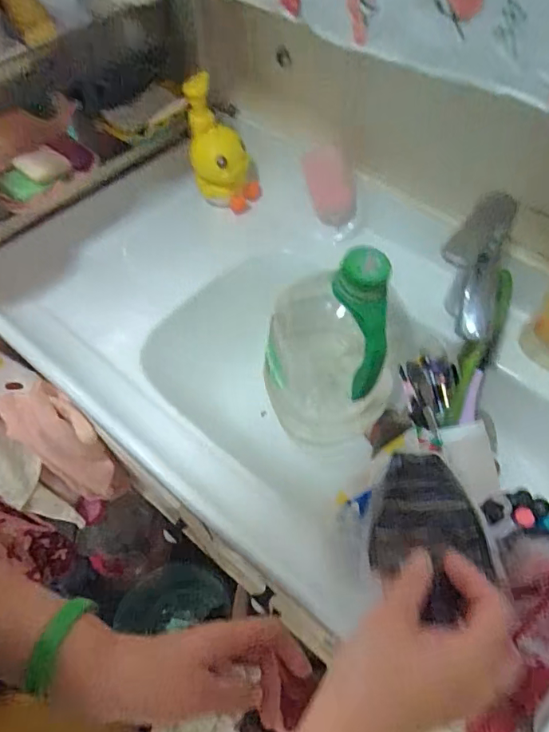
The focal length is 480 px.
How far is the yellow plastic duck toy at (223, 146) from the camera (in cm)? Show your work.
Endpoints: (184, 82), (245, 212)
Physical size: about 19.8 cm
Size in the image = sqrt((245 - 184)^2 + (212 - 82)^2) = 144 px
Distance from the camera = focal length * physical size / size in the image = 480 * 19.8 / 144 = 66.0 cm
